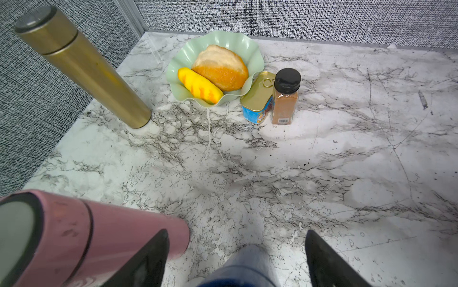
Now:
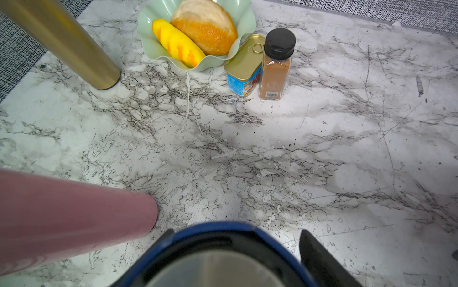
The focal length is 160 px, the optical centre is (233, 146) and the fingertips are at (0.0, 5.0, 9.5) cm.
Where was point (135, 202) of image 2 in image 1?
[169, 225]
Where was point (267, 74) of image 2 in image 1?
[278, 105]
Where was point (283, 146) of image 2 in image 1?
[299, 166]
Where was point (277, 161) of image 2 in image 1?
[294, 180]
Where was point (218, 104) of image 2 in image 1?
[235, 132]
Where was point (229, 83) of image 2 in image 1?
[244, 114]
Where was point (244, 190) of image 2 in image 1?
[266, 209]
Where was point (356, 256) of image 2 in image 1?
[383, 271]
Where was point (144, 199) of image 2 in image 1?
[177, 222]
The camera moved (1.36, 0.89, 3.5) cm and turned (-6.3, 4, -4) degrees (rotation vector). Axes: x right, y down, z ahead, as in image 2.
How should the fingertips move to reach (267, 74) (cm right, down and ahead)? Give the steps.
Match in image 1: (278, 105)
Lens distortion: small, but non-square pixels can throw off triangulation
Depth ≈ 24.8 cm
Right of the camera ≈ 5.3 cm
Down from the camera ≈ -10.4 cm
Offset = (right, down, depth) − fingertips = (5.3, -10.4, 24.8) − (0.0, 5.0, 9.5) = (5.3, -15.4, 15.3) cm
Between the fingers? no
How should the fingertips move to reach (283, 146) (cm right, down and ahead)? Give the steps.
Match in image 1: (299, 166)
Lens distortion: small
With the camera's turn undone = (299, 166) rotated by (6.3, -4, 4) degrees = (285, 152)
Parallax in y = 152 − 146 = 6 px, too small to triangulate
Depth ≈ 27.1 cm
Right of the camera = (x − centre x) × depth / focal length = (283 − 233) × 27.1 / 160 = 8.5 cm
Down from the camera = (y − centre y) × depth / focal length = (146 − 146) × 27.1 / 160 = 0.0 cm
Offset = (right, down, depth) − fingertips = (8.5, 0.0, 27.1) − (0.0, 5.0, 9.5) = (8.5, -5.0, 17.6) cm
Between the fingers? no
